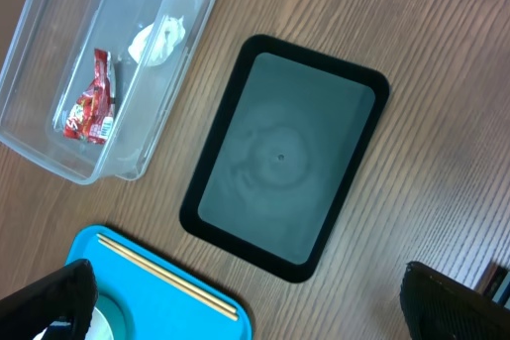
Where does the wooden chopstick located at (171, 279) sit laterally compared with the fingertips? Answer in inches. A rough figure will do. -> 4 inches left to line up with the wooden chopstick located at (171, 279).
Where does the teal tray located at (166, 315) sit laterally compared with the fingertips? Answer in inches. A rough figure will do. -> 5 inches left to line up with the teal tray located at (166, 315).
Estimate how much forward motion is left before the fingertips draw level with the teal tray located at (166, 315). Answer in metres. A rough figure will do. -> Something like 0.26 metres.
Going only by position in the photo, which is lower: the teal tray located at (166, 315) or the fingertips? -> In the photo, the teal tray located at (166, 315) appears lower than the fingertips.
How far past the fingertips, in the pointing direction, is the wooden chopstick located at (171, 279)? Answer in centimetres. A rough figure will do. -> Roughly 28 centimetres ahead of the tips.
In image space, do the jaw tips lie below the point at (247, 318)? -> No.
